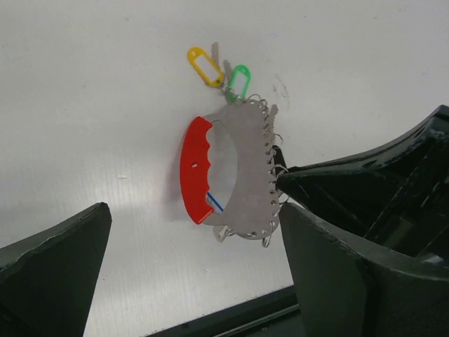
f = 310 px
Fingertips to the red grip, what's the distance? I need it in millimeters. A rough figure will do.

~143 mm.

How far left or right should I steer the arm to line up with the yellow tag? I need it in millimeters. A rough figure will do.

Right by 4 mm.

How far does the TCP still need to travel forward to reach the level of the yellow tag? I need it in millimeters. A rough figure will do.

~220 mm.

